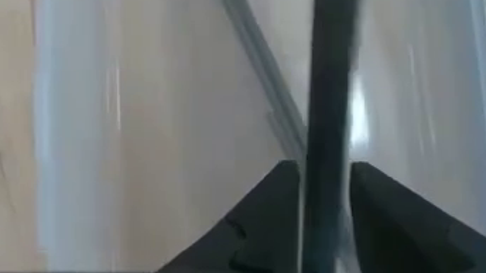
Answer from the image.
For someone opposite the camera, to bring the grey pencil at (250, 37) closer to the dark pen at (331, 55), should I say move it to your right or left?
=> left
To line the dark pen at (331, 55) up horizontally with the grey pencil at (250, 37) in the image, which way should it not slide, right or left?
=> right
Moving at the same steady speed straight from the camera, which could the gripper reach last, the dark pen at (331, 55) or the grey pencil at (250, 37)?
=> the grey pencil
